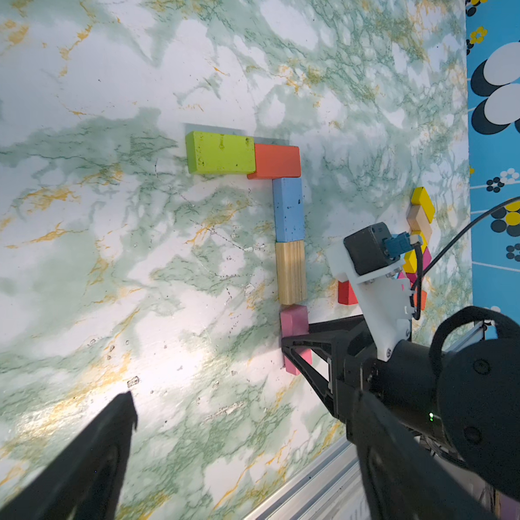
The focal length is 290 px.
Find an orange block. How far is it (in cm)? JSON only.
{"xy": [277, 159], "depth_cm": 28.1}
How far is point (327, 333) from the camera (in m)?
0.26
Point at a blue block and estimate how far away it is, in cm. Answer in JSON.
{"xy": [289, 208], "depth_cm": 29.1}
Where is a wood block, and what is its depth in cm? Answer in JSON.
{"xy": [220, 154], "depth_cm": 24.2}
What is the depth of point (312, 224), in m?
0.34
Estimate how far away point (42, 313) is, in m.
0.18
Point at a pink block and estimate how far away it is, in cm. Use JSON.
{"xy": [295, 315], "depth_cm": 29.5}
